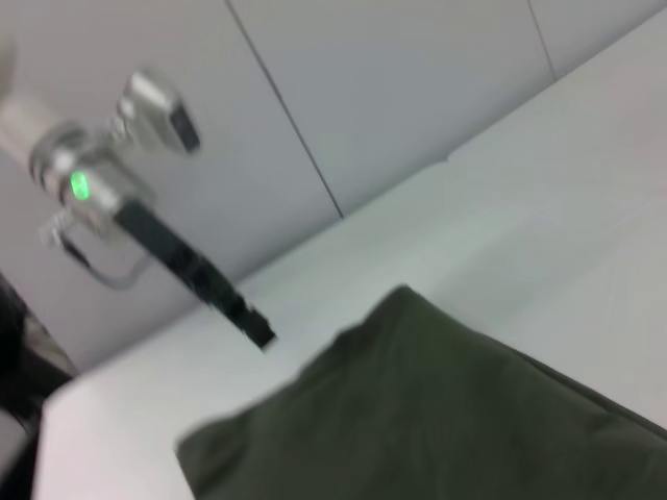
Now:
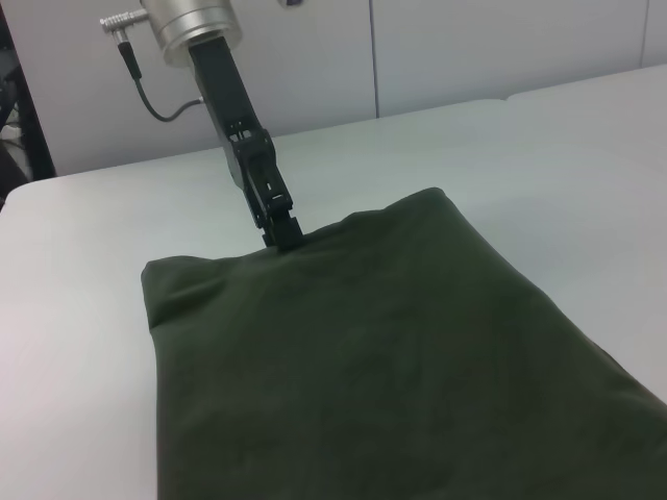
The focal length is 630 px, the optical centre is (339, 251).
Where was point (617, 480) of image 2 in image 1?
out of view
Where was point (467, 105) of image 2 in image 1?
[414, 179]
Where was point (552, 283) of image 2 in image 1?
[523, 340]
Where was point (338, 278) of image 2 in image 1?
[341, 401]
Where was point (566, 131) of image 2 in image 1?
[504, 177]
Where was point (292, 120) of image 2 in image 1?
[268, 248]
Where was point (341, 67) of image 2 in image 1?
[293, 188]
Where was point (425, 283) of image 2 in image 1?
[416, 379]
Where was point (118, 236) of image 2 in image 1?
[147, 421]
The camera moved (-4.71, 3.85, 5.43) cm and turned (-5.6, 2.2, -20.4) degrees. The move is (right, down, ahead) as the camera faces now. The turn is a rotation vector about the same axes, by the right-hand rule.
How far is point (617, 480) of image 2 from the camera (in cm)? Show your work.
Match in image 1: out of view, so can't triangulate
Depth ≈ 27.6 cm
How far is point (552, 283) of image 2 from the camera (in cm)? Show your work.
Match in image 1: (523, 340)
Lens distortion: small
Without the rotation = (523, 340) rotated by (5.6, -2.2, 20.4) degrees = (465, 331)
Shift in x = 465 - 552 = -87 px
Pixels from centre = 465 - 339 = 126 px
Depth = (focal length × move right - pixels from centre × move ahead) / shift = (630 × (-4.71) - 126 × 5.43) / (-87) = (-2967.3 - 684.18) / (-87) = -3651.48 / (-87) = 42.0 cm
